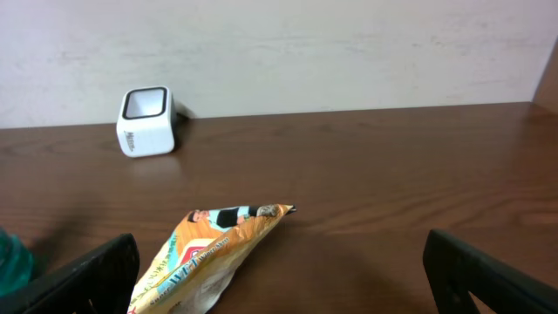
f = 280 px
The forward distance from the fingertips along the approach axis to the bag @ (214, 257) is 86 mm.
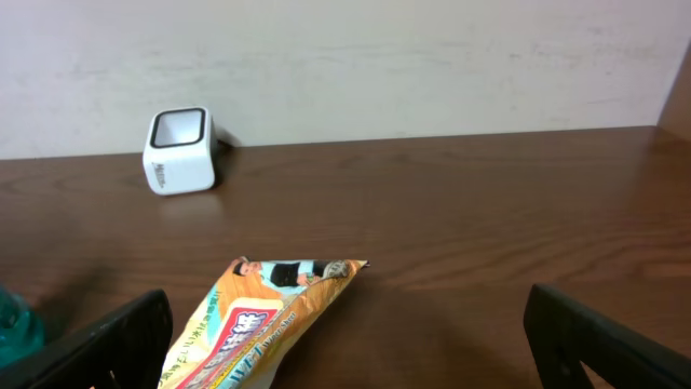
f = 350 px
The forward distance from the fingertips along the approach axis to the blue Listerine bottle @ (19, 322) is 122 mm.
